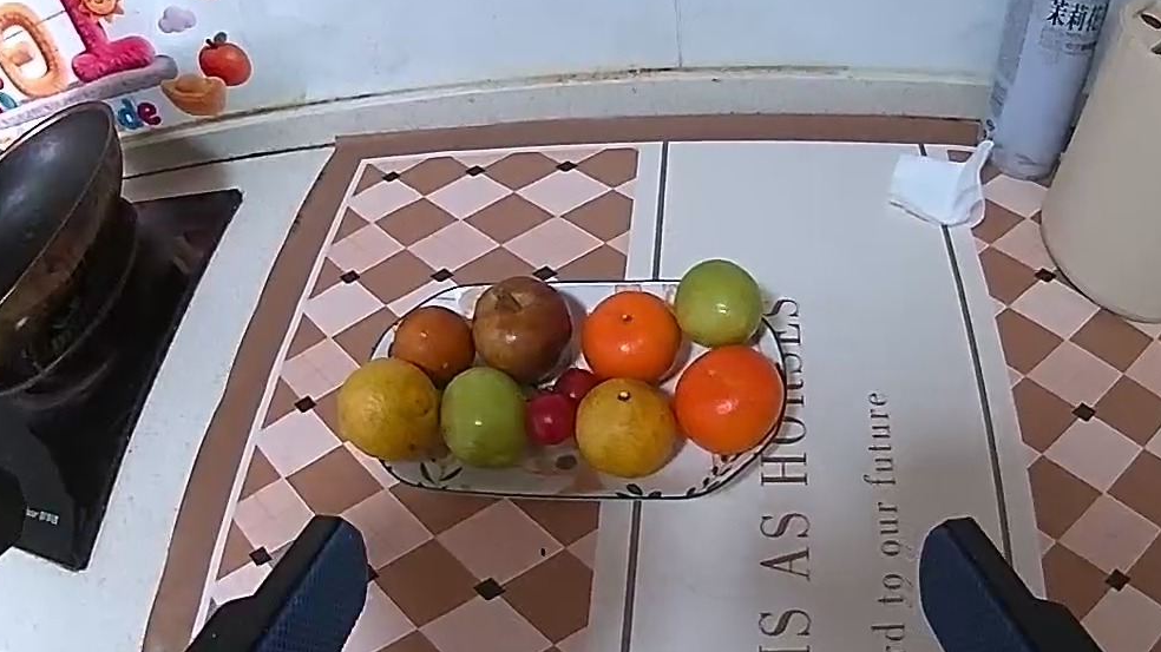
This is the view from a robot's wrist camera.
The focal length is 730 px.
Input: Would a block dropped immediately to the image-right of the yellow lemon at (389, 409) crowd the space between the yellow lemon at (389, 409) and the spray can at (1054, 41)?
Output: Yes
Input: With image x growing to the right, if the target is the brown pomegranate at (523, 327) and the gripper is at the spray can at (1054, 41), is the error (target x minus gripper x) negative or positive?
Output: Negative
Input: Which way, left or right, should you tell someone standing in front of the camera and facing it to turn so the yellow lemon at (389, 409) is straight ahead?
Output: Right
